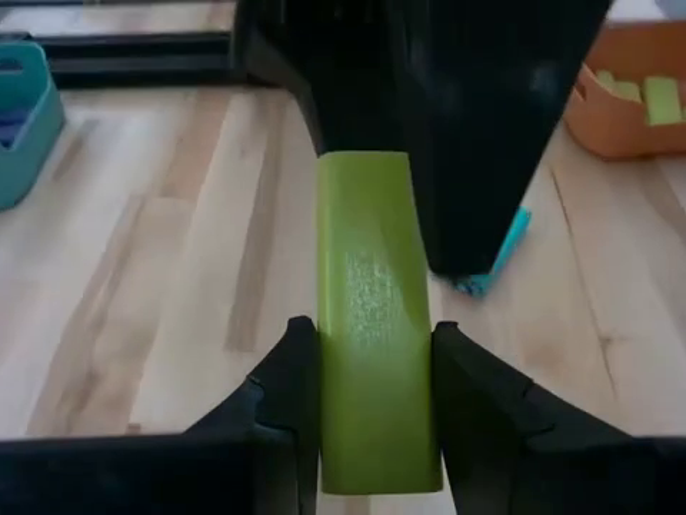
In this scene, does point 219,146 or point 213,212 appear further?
point 219,146

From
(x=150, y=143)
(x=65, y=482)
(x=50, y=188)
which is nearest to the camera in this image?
(x=65, y=482)

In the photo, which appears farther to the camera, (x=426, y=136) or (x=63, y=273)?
(x=63, y=273)

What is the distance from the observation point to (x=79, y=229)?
339 millimetres

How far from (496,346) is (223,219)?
0.678 ft

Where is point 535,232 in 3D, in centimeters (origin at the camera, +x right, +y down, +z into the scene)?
(13.3, -1.7, 32.1)

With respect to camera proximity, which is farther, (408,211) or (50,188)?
(50,188)

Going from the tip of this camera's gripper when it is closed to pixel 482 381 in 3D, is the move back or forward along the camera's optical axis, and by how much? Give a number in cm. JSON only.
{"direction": "back", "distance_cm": 3.5}

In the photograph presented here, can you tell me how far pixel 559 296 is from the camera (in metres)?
0.288

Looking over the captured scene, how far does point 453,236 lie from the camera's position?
83mm

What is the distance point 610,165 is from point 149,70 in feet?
1.382

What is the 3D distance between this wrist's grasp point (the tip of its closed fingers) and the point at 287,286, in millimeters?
196

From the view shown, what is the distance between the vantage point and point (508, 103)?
0.257 ft

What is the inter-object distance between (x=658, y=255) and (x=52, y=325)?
39.5 cm

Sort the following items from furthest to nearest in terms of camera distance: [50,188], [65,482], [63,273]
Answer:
[50,188] > [63,273] > [65,482]

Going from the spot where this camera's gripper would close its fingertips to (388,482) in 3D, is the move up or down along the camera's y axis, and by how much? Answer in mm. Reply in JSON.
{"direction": "down", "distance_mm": 23}

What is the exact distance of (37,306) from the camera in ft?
0.975

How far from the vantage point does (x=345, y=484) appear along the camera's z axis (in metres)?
0.086

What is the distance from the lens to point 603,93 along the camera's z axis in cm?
33.0

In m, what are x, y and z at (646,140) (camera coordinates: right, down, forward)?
(0.228, -0.088, 0.348)

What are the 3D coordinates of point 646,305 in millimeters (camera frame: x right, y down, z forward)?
(185, 29, 281)

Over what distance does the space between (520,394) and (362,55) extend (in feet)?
0.348

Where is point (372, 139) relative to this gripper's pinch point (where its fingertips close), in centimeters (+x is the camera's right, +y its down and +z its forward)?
(-0.1, -5.3, 2.0)

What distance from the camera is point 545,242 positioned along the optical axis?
1.034 feet

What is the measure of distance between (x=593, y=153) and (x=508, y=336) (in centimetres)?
19.2

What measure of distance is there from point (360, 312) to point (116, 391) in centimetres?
22.0

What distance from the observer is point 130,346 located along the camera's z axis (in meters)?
0.277
